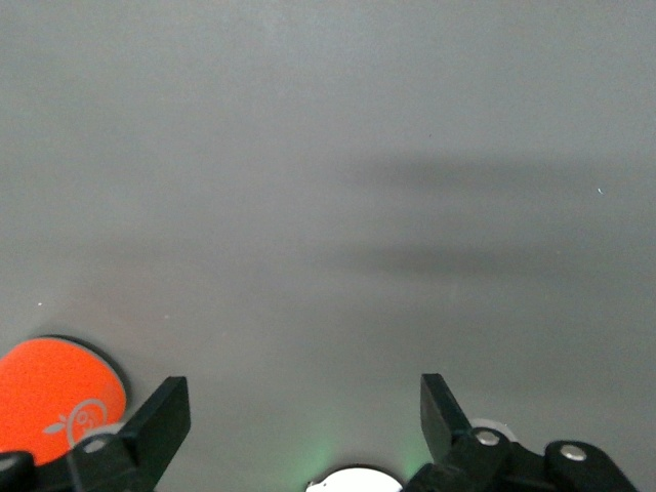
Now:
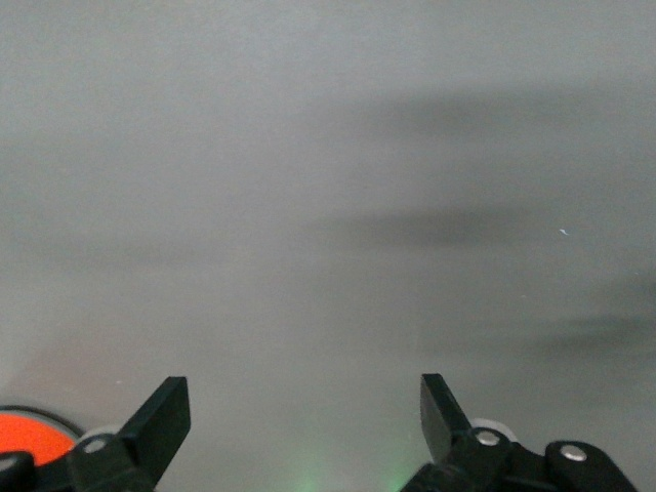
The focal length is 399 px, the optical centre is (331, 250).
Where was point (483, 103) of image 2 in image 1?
[545, 64]
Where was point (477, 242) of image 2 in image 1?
[524, 195]
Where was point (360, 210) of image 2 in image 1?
[424, 156]
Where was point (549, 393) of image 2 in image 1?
[573, 353]
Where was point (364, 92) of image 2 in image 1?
[444, 46]
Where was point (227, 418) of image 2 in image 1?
[264, 362]
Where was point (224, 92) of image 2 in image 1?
[322, 36]
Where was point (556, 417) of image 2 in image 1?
[576, 380]
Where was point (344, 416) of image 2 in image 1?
[378, 367]
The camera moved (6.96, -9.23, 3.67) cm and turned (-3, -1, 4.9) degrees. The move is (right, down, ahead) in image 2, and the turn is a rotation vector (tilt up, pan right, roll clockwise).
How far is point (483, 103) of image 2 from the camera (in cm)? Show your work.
In image 1: (545, 64)
Lens distortion: small
With the camera's turn undone = (545, 64) rotated by (3, 1, -4.9) degrees = (542, 17)
Shift in y = 17 − 103 = -86 px
Pixels from centre = 17 − 250 = -233 px
Depth = (focal length × move down − pixels from centre × move ahead) / shift = (399 × (-9.23) − (-233) × 3.67) / (-86) = (-3682.77 − (-855.11)) / (-86) = -2827.66 / (-86) = 32.9 cm
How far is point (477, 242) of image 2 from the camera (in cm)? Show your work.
In image 1: (524, 195)
Lens distortion: small
With the camera's turn undone = (524, 195) rotated by (3, 1, -4.9) degrees = (528, 156)
Shift in y = 156 − 242 = -86 px
Pixels from centre = 156 − 250 = -94 px
Depth = (focal length × move down − pixels from centre × move ahead) / shift = (399 × (-9.23) − (-94) × 3.67) / (-86) = (-3682.77 − (-344.98)) / (-86) = -3337.79 / (-86) = 38.8 cm
